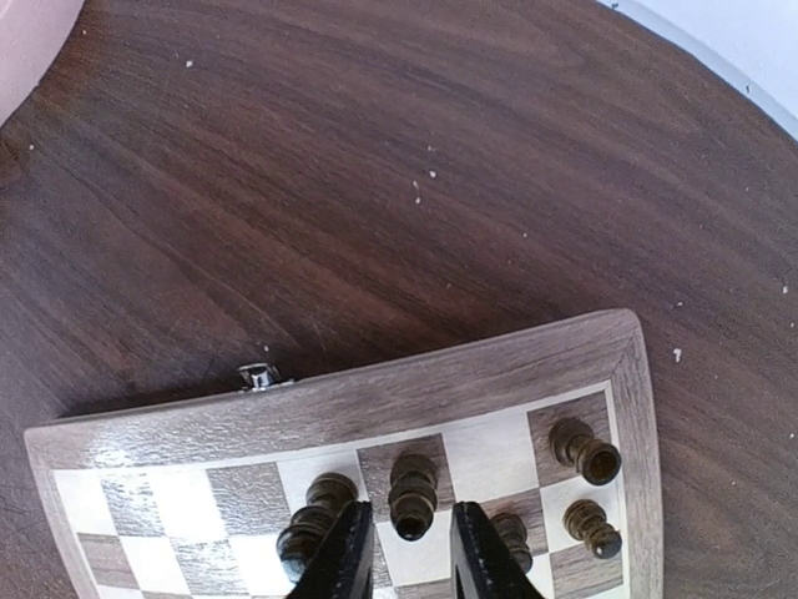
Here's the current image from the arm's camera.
What's the approach distance from the fingertips to the dark pawn @ (577, 449), in mm? Just the number.
Answer:
28
How much farther forward along the gripper's pointing direction is the chessboard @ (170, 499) than the fingertips, in mm? Just the number.
Answer:
33
Do we move right or left to line up with the dark pawn @ (577, 449)?
Answer:
right
